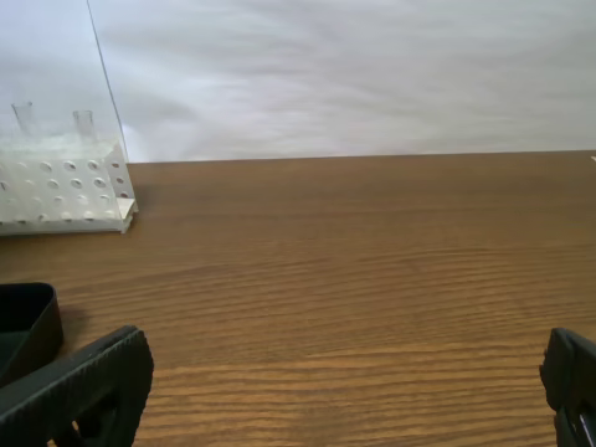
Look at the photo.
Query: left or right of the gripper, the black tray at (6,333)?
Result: To line up with the black tray, the gripper must shift left.
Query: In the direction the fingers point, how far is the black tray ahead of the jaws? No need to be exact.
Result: To be level with the black tray, the gripper must still advance 13 centimeters.
